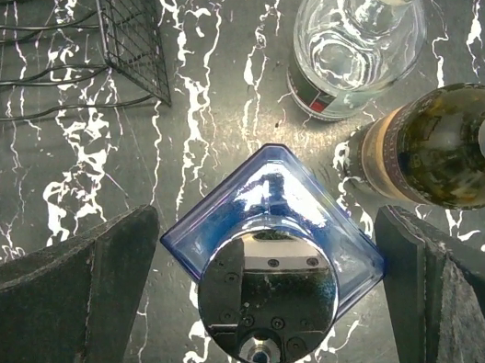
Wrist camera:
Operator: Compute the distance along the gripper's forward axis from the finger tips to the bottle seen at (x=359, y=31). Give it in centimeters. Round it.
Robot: 13
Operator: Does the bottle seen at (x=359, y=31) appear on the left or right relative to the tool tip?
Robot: right
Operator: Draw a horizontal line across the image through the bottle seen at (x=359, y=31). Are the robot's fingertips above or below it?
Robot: below
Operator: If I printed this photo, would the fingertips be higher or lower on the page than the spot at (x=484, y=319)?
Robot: higher
